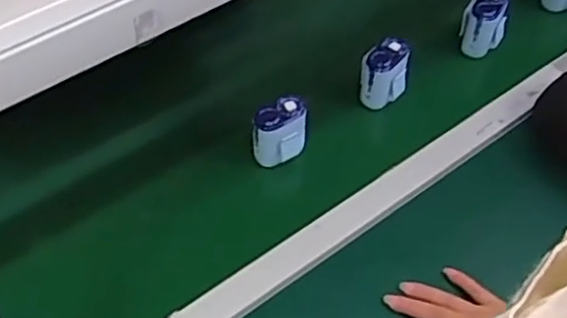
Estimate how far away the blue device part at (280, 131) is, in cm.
88.1
